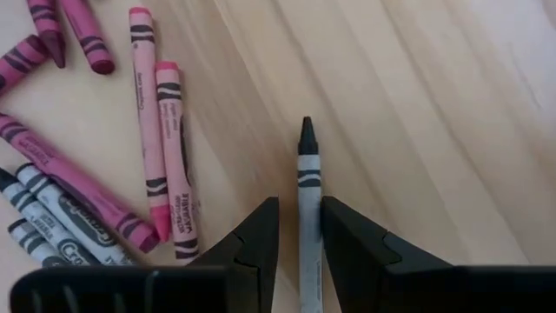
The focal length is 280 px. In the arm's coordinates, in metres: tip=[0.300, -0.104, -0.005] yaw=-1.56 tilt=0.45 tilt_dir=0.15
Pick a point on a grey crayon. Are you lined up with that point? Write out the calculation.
Grey crayon: pixel (83, 225)
Where the gripper would land: (303, 206)
Gap right in the picture ≈ -0.085 m
Gap up in the picture ≈ -0.008 m
Picture right, in the arm's axes = (cos(yaw), sin(yaw)) = (cos(-1.56), sin(-1.56)) = (0.011, -1.000)
Picture up, in the arm's axes = (-sin(yaw), cos(yaw)) = (1.000, 0.011)
Move = gap right × picture right + gap up × picture up = -0.085 × (0.011, -1.000) + (-0.008) × (1.000, 0.011) = (-0.009, 0.085) m
Goal = tip + move = (0.300, -0.104) + (-0.009, 0.085) = (0.291, -0.019) m
Distance to move = √((-0.009)² + 0.085²) = 0.085 m
Lined up (within 0.02 m)? 0.085 ≥ 0.02, so no
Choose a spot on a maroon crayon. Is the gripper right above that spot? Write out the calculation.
Maroon crayon: pixel (53, 44)
Where the gripper would land: (303, 206)
Gap right in the picture ≈ -0.101 m
Gap up in the picture ≈ 0.064 m
Picture right, in the arm's axes = (cos(yaw), sin(yaw)) = (cos(-1.56), sin(-1.56)) = (0.011, -1.000)
Picture up, in the arm's axes = (-sin(yaw), cos(yaw)) = (1.000, 0.011)
Move = gap right × picture right + gap up × picture up = -0.101 × (0.011, -1.000) + 0.064 × (1.000, 0.011) = (0.063, 0.102) m
Goal = tip + move = (0.300, -0.104) + (0.063, 0.102) = (0.363, -0.002) m
Distance to move = √(0.063² + 0.102²) = 0.120 m
Lined up (within 0.02 m)? 0.120 ≥ 0.02, so no
